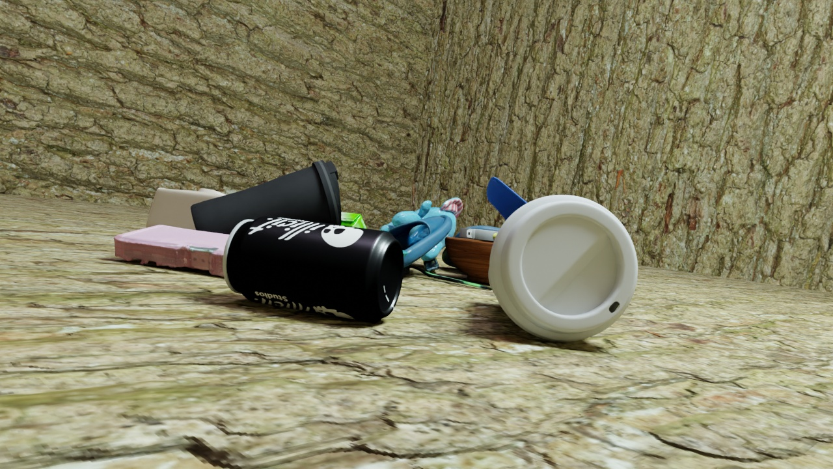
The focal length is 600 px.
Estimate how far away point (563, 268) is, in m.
0.551
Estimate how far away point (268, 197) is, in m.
0.859
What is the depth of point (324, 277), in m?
0.495
